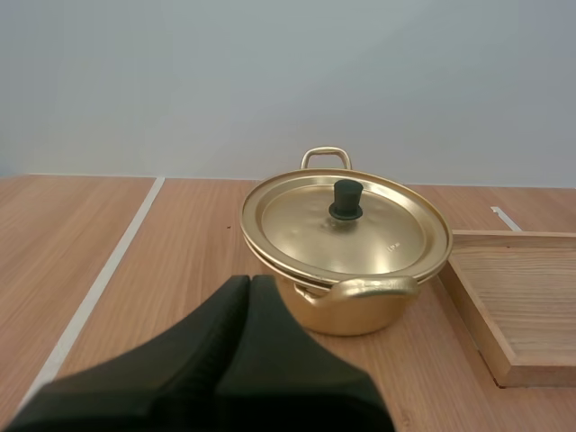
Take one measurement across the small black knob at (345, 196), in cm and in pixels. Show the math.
Physical span: about 3.2 cm
Edges: (345, 221), (346, 179)
Apparent span = sqrt((346 - 345)^2 + (221 - 179)^2) = 42 px
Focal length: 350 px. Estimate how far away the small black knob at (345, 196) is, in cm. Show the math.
Distance from the camera = focal length * physical span / apparent span = 350 * 3.2 / 42 = 26.7 cm
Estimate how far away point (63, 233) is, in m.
0.369
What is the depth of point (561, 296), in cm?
31.1
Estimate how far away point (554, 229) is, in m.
0.424
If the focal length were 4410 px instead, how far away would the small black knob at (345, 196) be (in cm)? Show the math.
Distance from the camera = focal length * physical span / apparent span = 4410 * 3.2 / 42 = 336.0 cm
